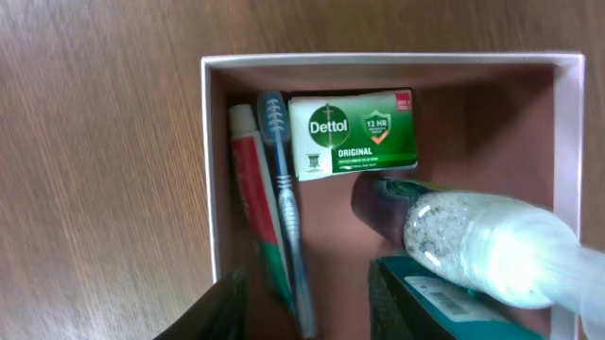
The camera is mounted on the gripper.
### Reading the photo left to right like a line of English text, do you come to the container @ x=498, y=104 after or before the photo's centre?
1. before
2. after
2

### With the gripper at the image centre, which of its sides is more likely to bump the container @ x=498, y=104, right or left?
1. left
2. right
2

